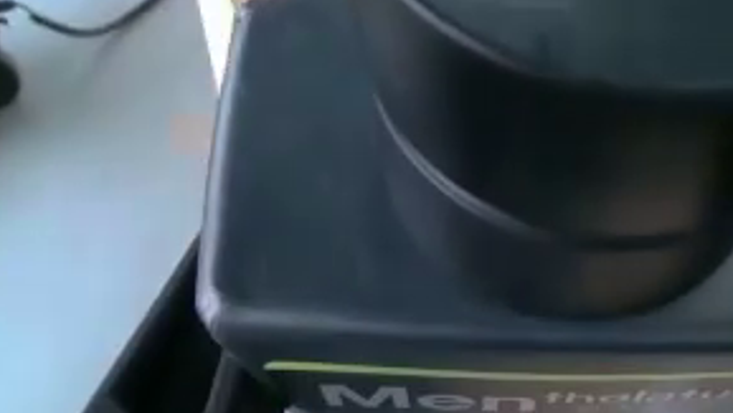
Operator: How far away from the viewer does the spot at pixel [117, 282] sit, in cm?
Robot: Approximately 162.7 cm.
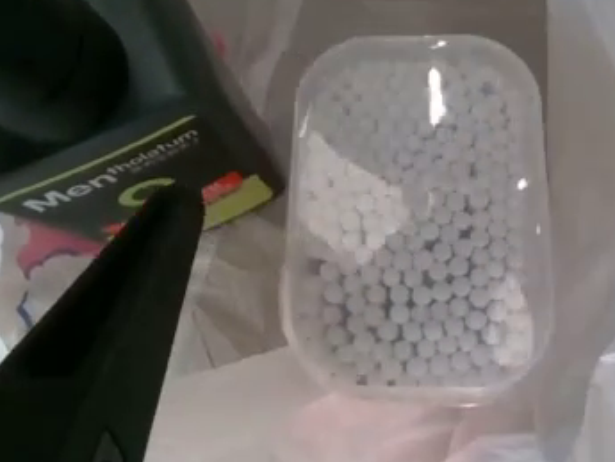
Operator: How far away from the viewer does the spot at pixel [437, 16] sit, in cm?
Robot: Approximately 22.1 cm.
